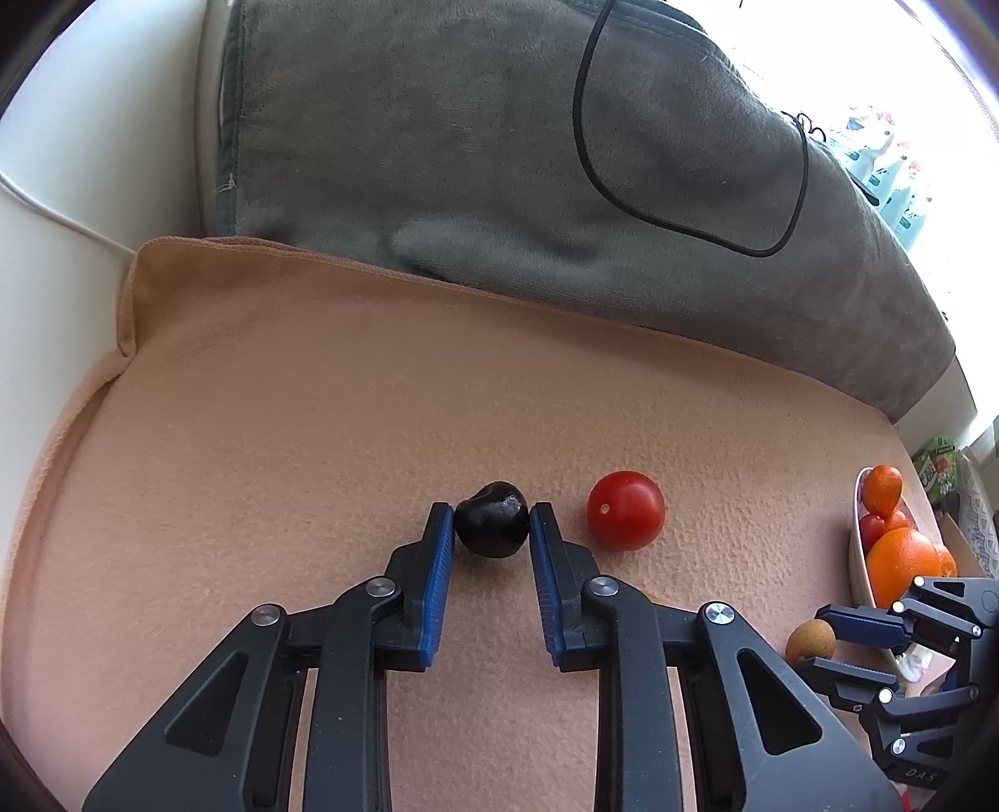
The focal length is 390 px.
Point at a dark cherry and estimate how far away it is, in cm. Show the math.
Position in the image: (492, 519)
Edge pixels: (462, 543), (526, 503)
Size in pixels = sqrt((526 - 462)^2 + (543 - 503)^2) = 75 px
Actual size: about 2.5 cm
Depth = focal length * actual size / size in pixels = 390 * 2.5 / 75 = 13.0 cm
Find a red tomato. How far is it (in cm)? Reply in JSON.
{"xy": [626, 509], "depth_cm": 13.2}
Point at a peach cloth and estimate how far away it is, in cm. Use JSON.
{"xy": [312, 405], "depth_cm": 15.1}
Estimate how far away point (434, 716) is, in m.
0.090
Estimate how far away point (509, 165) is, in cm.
16.5
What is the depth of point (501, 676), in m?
0.104
